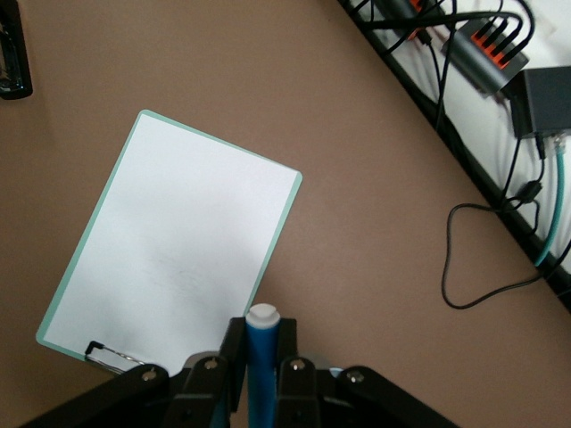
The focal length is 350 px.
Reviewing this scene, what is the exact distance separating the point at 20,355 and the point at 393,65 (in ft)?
1.937

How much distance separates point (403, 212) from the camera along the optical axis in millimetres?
437

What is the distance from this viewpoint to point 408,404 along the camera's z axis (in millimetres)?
98

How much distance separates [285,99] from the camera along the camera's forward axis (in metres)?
0.445

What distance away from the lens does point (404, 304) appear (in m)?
0.426

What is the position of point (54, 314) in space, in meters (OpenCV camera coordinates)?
(-0.278, 0.118, 0.408)

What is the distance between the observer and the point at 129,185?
1.396 feet

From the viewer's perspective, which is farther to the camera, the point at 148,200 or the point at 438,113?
the point at 438,113

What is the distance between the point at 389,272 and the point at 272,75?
0.960 feet

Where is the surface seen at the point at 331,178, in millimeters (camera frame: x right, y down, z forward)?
(55, -47, 437)

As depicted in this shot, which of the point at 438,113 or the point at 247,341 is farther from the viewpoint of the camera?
the point at 438,113

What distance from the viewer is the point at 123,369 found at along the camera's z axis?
40.2 centimetres

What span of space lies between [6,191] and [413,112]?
0.522 meters

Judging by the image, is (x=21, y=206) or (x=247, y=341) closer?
(x=247, y=341)

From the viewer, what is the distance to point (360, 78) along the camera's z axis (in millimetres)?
451

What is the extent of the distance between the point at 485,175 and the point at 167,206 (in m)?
0.415

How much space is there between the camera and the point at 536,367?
0.425 metres
